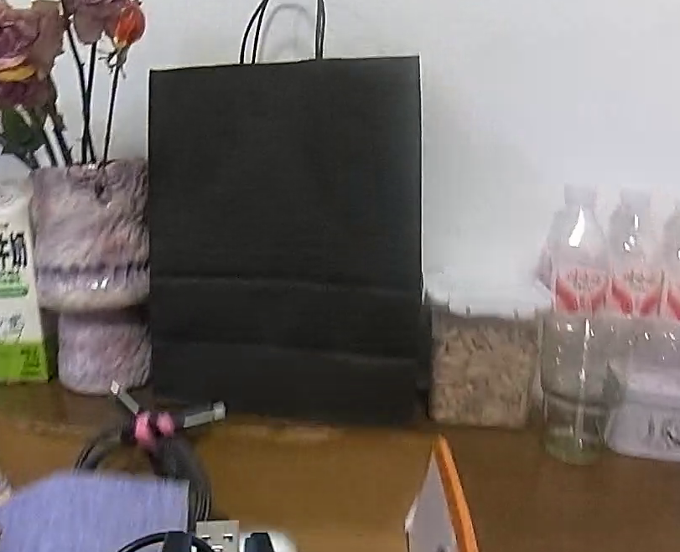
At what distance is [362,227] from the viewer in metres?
0.534

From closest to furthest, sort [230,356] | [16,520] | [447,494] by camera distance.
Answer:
[16,520] → [447,494] → [230,356]

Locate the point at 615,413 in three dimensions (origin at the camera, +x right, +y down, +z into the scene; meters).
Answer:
(0.249, 0.109, 0.510)

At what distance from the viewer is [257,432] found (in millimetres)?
376

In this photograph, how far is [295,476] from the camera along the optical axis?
378 millimetres

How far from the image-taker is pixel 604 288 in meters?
0.571

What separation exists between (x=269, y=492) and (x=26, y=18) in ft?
1.388

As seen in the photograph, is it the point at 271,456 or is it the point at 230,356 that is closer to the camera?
the point at 271,456

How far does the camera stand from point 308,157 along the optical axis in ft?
1.755

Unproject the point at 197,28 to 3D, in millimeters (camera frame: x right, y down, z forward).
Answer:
(-141, -274, 631)

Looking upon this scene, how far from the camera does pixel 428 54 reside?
0.607 meters

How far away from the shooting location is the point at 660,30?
0.560 metres

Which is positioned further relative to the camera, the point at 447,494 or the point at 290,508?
the point at 290,508

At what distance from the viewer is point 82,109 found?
20.92 inches

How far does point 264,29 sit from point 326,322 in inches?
12.50

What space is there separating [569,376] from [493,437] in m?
0.089

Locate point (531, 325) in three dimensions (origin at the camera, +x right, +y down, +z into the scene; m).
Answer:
(0.169, 0.038, 0.533)

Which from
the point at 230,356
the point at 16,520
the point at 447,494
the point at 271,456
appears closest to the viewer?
the point at 16,520

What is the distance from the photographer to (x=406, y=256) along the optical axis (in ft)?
1.740

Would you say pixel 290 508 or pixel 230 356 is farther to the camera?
pixel 230 356

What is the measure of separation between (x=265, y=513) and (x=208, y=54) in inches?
18.76

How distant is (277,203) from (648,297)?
0.369 m

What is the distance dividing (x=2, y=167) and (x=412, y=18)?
51.6 cm
